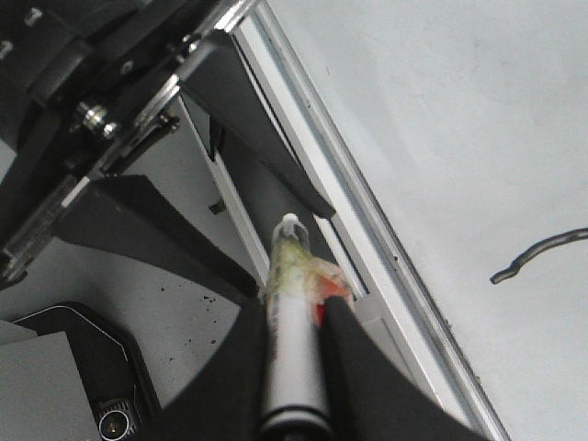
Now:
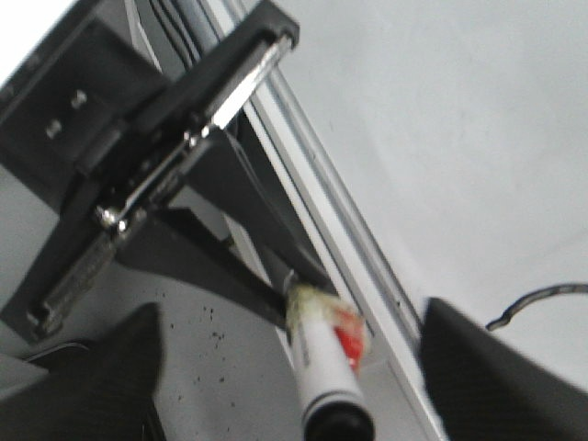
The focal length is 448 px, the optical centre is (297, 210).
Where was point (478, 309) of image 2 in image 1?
[479, 264]
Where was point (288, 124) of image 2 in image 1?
[280, 72]
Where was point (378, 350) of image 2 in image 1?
[373, 306]
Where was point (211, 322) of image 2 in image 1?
[202, 286]
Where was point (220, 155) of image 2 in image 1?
moved
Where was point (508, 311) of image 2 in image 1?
[517, 261]
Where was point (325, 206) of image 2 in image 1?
[320, 159]
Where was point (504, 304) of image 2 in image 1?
[510, 256]
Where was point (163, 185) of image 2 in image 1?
moved
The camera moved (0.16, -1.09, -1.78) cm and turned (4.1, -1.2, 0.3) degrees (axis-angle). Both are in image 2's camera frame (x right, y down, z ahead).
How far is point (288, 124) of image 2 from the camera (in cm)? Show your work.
Match in image 1: (280, 72)
Lens distortion: small
Corrected for the turn = (280, 72) rotated by (-4.1, 1.2, -0.3) degrees = (289, 107)
Parallax in y = 107 - 124 = -17 px
Pixels from centre = 107 - 210 = -103 px
Depth = (focal length * move down - pixels from centre * move ahead) / parallax = (448 * (-1.09) - (-103) * (-1.78)) / (-17) = (-488.32 - 183.34) / (-17) = -671.66 / (-17) = 39.5 cm
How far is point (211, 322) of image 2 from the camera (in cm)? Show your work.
Match in image 1: (202, 286)
Lens distortion: small
Corrected for the turn = (202, 286) rotated by (-4.1, 1.2, -0.3) degrees = (211, 320)
Parallax in y = 320 - 322 = -2 px, too small to triangulate
Depth: about 109.5 cm
